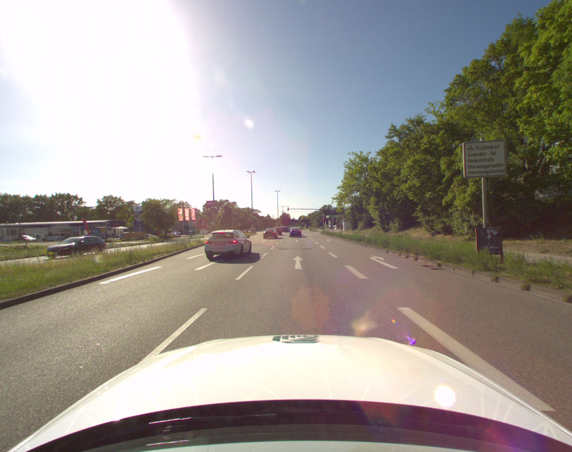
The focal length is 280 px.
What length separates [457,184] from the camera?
16.3 m

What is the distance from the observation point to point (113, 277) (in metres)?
9.04

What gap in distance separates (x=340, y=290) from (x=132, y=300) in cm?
459

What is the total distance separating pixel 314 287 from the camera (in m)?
7.14

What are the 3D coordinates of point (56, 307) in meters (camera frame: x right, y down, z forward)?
(-4.51, 1.57, 5.68)

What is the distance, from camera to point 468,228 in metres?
16.0

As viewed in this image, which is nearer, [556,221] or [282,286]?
[282,286]

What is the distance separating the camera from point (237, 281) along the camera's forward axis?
805 centimetres

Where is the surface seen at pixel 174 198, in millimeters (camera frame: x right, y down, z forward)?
(-23862, -5706, 61336)

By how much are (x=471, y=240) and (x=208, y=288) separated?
9686 mm

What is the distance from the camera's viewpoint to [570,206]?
46.6ft

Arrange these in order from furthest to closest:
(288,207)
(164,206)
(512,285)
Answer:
(288,207)
(164,206)
(512,285)

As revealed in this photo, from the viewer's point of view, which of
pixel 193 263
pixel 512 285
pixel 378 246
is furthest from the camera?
pixel 378 246

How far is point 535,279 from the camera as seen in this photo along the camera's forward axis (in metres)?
6.57

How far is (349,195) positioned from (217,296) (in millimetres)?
48519

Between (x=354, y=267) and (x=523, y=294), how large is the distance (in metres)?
5.27

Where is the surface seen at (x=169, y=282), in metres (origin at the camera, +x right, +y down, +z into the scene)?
(-3.23, 1.56, 7.98)

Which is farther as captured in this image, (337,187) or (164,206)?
(164,206)

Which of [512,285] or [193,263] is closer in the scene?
[512,285]

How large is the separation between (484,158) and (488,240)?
7473mm

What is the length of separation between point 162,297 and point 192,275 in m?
2.74

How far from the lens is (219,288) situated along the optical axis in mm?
7198

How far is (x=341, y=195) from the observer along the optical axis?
50.6 m
